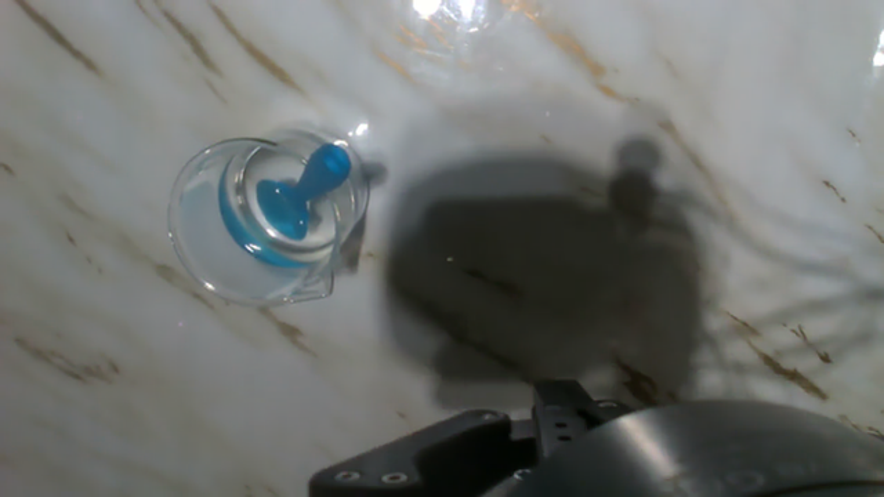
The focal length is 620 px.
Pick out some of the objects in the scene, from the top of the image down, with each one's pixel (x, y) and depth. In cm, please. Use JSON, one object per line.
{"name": "blue plastic dropper", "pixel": [283, 205], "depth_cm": 37.2}
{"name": "clear glass beaker", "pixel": [218, 231], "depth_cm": 36.0}

